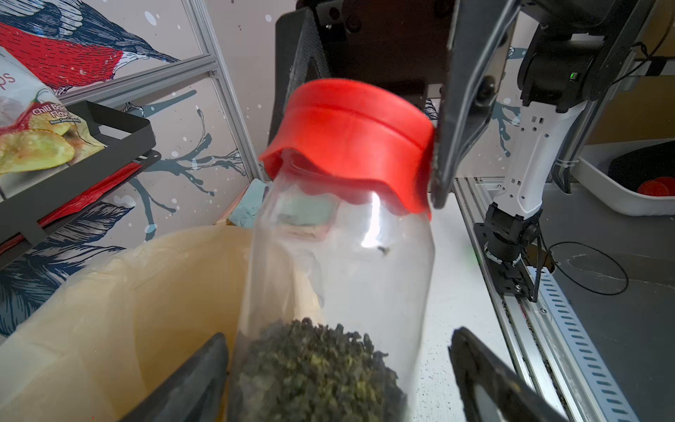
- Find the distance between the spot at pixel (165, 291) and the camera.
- Roughly 28.9 cm.
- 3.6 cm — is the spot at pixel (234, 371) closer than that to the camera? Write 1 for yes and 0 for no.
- 0
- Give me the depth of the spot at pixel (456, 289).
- Roughly 51.2 cm.
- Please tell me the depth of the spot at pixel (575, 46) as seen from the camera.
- Roughly 29.9 cm.
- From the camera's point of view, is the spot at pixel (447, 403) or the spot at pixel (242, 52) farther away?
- The spot at pixel (242, 52).
